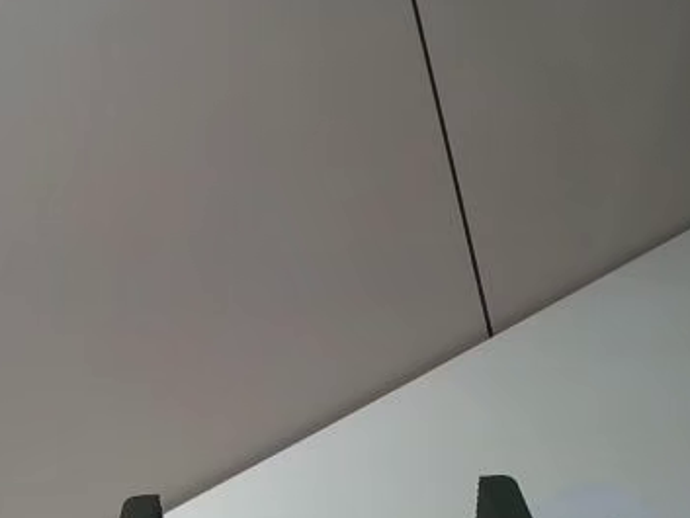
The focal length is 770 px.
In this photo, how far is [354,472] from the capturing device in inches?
20.14

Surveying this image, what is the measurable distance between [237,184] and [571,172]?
30.8 centimetres

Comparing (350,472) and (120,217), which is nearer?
(120,217)

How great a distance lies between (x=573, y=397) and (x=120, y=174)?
0.337m

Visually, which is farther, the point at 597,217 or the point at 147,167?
the point at 597,217

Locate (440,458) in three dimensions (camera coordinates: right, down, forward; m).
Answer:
(0.061, 0.129, 0.506)

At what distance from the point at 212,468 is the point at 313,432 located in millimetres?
82

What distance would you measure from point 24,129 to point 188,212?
0.115m

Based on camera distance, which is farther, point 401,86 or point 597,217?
point 597,217

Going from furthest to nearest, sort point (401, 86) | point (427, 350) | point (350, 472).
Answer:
point (427, 350) → point (401, 86) → point (350, 472)

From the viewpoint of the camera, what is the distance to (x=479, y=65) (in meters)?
0.603

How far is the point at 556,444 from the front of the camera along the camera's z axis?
0.495 metres

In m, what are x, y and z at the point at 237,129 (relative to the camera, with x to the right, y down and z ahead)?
(-0.072, -0.086, 0.508)

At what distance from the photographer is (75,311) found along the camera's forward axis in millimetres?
471

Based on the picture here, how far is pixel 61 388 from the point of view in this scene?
47.3 centimetres

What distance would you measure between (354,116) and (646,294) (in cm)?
29.4

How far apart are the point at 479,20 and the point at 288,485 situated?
371mm

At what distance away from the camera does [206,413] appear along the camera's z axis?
529 mm

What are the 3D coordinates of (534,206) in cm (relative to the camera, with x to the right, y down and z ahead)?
(15.6, -4.4, 65.5)

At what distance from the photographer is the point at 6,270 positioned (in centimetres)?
44.6

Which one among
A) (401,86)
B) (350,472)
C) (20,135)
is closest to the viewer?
(20,135)

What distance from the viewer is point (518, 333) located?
2.102ft

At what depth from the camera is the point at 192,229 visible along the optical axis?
503 millimetres
